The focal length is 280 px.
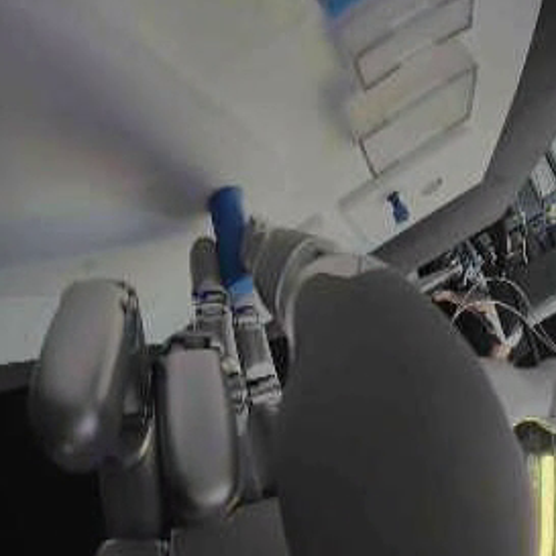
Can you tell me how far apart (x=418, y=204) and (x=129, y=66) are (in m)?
0.268

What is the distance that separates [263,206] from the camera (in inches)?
6.78

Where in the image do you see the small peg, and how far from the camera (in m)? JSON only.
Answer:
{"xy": [227, 225], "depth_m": 0.124}

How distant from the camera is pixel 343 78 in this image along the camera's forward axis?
11.2 cm

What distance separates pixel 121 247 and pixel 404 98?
0.151 meters

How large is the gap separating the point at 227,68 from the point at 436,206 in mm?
292

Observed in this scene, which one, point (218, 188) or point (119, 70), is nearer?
point (119, 70)

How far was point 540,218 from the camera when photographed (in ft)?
3.435

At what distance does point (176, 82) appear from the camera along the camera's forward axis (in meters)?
0.085

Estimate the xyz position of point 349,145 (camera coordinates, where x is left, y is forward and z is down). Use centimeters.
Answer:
(-4.1, 15.5, -6.4)

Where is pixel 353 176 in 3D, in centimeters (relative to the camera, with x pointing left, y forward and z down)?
(-5.1, 18.4, -5.8)

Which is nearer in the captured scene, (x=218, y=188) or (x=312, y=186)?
(x=218, y=188)

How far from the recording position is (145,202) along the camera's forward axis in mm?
120

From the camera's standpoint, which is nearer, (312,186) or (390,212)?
(312,186)

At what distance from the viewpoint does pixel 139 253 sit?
147 millimetres

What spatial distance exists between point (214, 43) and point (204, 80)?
12mm

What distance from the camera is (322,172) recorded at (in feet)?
0.550

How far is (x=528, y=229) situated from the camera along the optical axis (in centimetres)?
109.5
